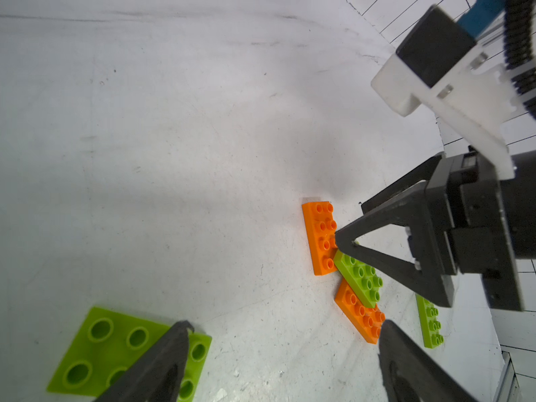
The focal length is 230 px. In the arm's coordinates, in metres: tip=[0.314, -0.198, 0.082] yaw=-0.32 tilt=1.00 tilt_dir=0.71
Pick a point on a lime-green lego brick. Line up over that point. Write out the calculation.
Lime-green lego brick: pixel (115, 337)
Going straight down, the gripper lands at: (208, 314)
Gap right in the picture ≈ -0.049 m
Gap up in the picture ≈ -0.005 m
Picture right, in the arm's axes = (cos(yaw), sin(yaw)) = (cos(-0.32), sin(-0.32)) = (0.949, -0.315)
Picture up, in the arm's axes = (-sin(yaw), cos(yaw)) = (0.315, 0.949)
Move = gap right × picture right + gap up × picture up = -0.049 × (0.949, -0.315) + (-0.005) × (0.315, 0.949) = (-0.048, 0.011) m
Goal = tip + move = (0.314, -0.198) + (-0.048, 0.011) = (0.266, -0.187) m
Length of the move = √((-0.048)² + 0.011²) = 0.049 m
Lined up already (within 0.02 m)? 0.049 ≥ 0.02, so no
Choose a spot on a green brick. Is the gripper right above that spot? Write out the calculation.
Green brick: pixel (428, 312)
Going straight down, the gripper lands at: (208, 314)
Gap right in the picture ≈ 0.305 m
Gap up in the picture ≈ -0.015 m
Picture right, in the arm's axes = (cos(yaw), sin(yaw)) = (cos(-0.32), sin(-0.32)) = (0.949, -0.315)
Picture up, in the arm's axes = (-sin(yaw), cos(yaw)) = (0.315, 0.949)
Move = gap right × picture right + gap up × picture up = 0.305 × (0.949, -0.315) + (-0.015) × (0.315, 0.949) = (0.285, -0.110) m
Goal = tip + move = (0.314, -0.198) + (0.285, -0.110) = (0.599, -0.308) m
Length of the move = √(0.285² + (-0.110)²) = 0.305 m
Lined up (within 0.02 m)? 0.305 ≥ 0.02, so no
